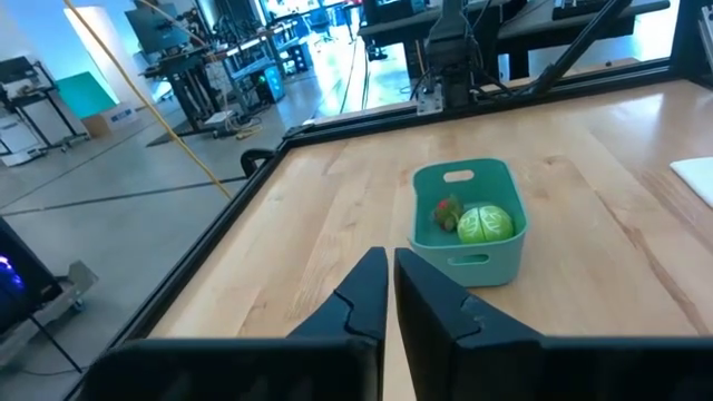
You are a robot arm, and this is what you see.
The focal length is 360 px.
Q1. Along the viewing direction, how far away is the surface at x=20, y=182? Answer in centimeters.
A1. 474.8 centimeters

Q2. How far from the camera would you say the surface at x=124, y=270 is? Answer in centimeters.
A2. 216.1 centimeters

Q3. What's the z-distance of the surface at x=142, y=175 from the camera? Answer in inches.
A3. 145.4 inches

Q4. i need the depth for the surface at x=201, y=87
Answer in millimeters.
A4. 4213 millimeters

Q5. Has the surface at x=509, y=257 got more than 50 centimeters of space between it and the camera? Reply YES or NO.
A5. NO

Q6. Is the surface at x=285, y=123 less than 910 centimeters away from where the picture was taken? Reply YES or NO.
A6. YES

